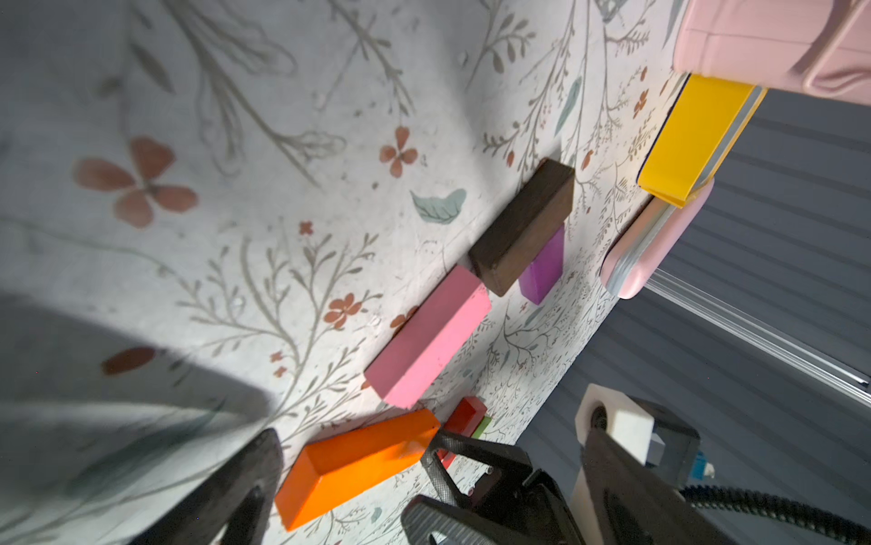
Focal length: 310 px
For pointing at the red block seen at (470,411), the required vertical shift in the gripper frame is down.
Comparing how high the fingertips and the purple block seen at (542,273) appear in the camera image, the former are lower.
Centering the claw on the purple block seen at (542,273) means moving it 64 millimetres right and 6 millimetres up.
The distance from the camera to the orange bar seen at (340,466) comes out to 124 millimetres.
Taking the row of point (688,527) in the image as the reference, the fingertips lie above it.
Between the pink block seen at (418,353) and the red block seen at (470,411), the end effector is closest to the pink block.
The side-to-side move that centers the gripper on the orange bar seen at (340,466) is 39 millimetres left.
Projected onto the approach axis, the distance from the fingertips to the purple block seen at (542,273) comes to 100 millimetres.
